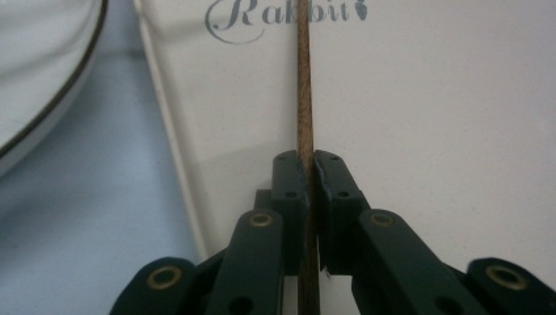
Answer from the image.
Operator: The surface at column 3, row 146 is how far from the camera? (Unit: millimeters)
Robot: 67 mm
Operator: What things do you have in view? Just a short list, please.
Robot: Thin brown stick, pale tray, part of a white dish, gripper jaws
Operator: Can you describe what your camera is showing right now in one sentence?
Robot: My black gripper jaws are closed around a thin brown stick above a pale tray-like surface with grey lettering, with part of a dark-rimmed white dish at the left on a blue-grey surface.
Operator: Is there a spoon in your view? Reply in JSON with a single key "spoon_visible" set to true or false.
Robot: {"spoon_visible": false}
